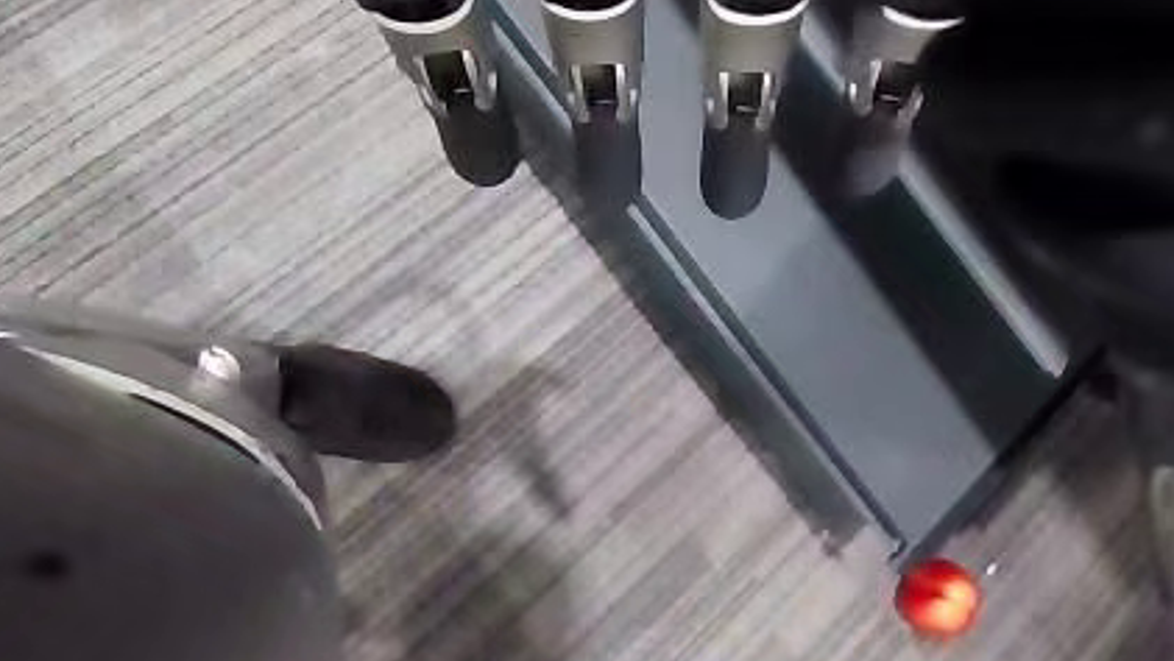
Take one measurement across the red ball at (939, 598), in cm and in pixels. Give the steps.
True size: about 5.8 cm
Opposite edges: (911, 627), (967, 572)
Apparent size = sqrt((967 - 911)^2 + (627 - 572)^2) = 78 px
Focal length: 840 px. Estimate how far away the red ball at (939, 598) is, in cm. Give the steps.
Depth = focal length * true size / apparent size = 840 * 5.8 / 78 = 62.5 cm
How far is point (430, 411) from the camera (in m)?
0.553
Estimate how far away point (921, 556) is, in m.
0.515
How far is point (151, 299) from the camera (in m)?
0.512
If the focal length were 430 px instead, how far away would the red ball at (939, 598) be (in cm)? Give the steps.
Depth = focal length * true size / apparent size = 430 * 5.8 / 78 = 32.0 cm
